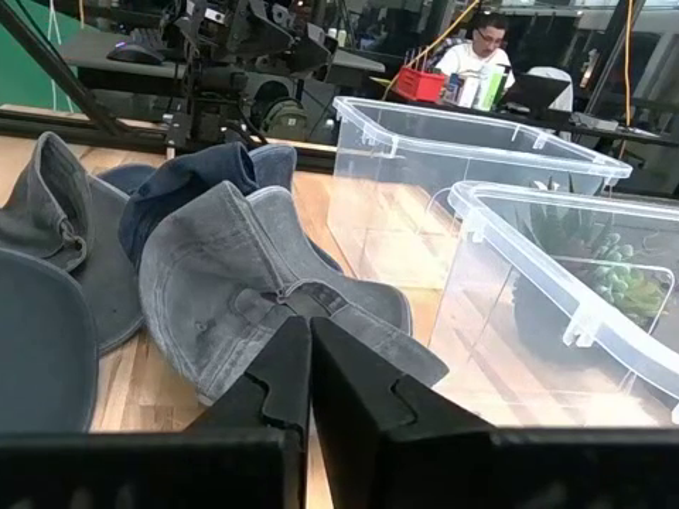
> Suppose the lens faces south horizontally: is the grey hat seen at (236, 275) more to the west or east of the image centre?
(a) west
(b) east
b
> Would it be wrong to say the grey hat seen at (236, 275) is in the right half of the picture?
(a) no
(b) yes
b
